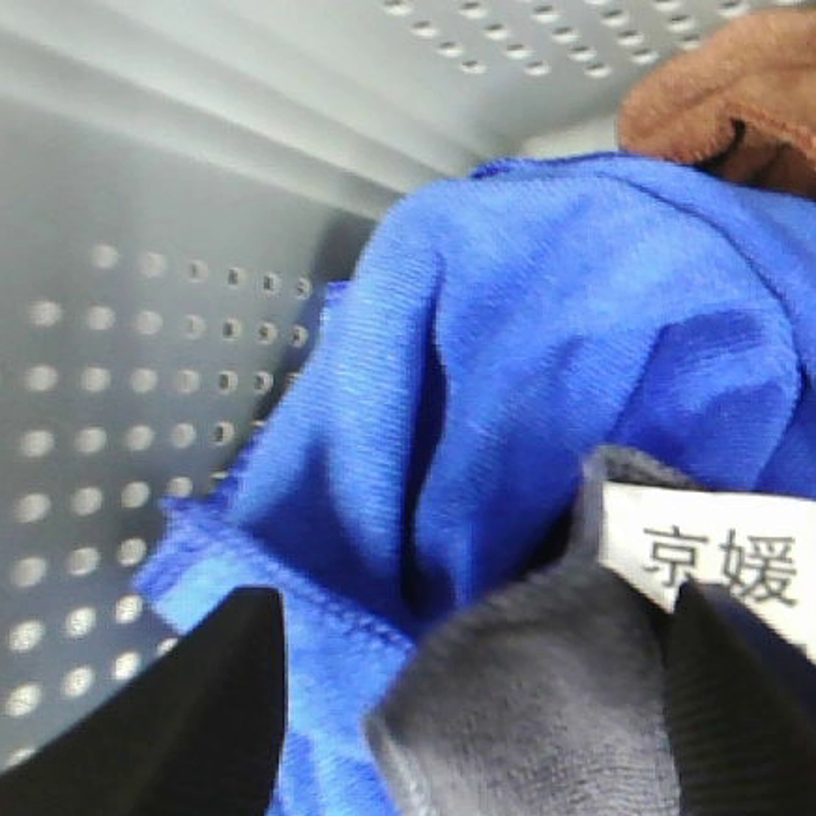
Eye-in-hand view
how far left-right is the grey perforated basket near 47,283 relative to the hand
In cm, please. 6.6 cm to the left, approximately.
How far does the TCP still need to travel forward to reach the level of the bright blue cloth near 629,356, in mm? 49 mm.
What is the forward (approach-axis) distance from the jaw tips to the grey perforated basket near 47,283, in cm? Around 4.4 cm forward.
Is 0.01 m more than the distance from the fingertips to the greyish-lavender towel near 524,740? No.
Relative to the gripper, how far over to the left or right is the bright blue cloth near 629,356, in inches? Looks like 1.1 in to the right.
